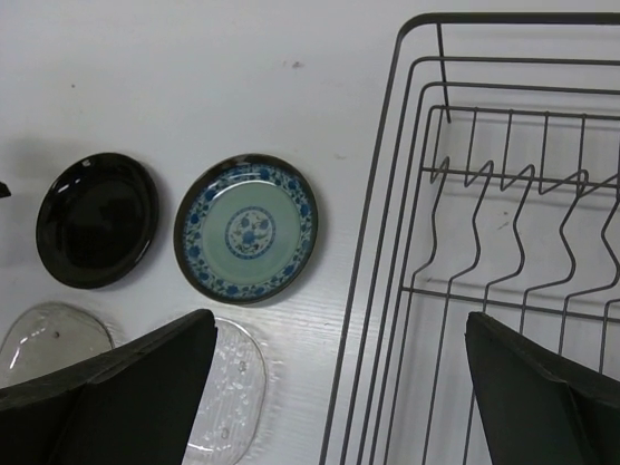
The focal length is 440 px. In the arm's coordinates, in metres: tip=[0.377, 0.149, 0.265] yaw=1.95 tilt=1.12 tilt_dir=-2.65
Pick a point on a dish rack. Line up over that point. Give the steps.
Dish rack: at (532, 201)
Where the gripper would land: (414, 350)
Gap right in the picture: about 0.108 m
Gap up in the picture: about 0.130 m
Picture right, in the arm's axes = (cos(yaw), sin(yaw)) = (cos(1.95), sin(1.95)) = (-0.370, 0.929)
Picture up, in the arm's axes = (-sin(yaw), cos(yaw)) = (-0.929, -0.370)
Move = gap right * picture right + gap up * picture up = 0.108 * (-0.370, 0.929) + 0.130 * (-0.929, -0.370) = (-0.161, 0.052) m
Target = tip + move = (0.377, 0.149) + (-0.161, 0.052) = (0.216, 0.201) m
Length of the move = sqrt((-0.161)^2 + 0.052^2) = 0.169 m
Lined up to begin with (within 0.02 m)? 0.169 >= 0.02, so no
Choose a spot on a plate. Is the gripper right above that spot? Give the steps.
Plate: at (248, 216)
Where the gripper would land: (414, 350)
Gap right in the picture: about -0.163 m
Gap up in the picture: about 0.133 m
Picture right, in the arm's axes = (cos(yaw), sin(yaw)) = (cos(1.95), sin(1.95)) = (-0.370, 0.929)
Picture up, in the arm's axes = (-sin(yaw), cos(yaw)) = (-0.929, -0.370)
Move = gap right * picture right + gap up * picture up = -0.163 * (-0.370, 0.929) + 0.133 * (-0.929, -0.370) = (-0.063, -0.201) m
Target = tip + move = (0.377, 0.149) + (-0.063, -0.201) = (0.314, -0.052) m
Length of the move = sqrt((-0.063)^2 + (-0.201)^2) = 0.211 m
Lined up (within 0.02 m)? 0.211 >= 0.02, so no
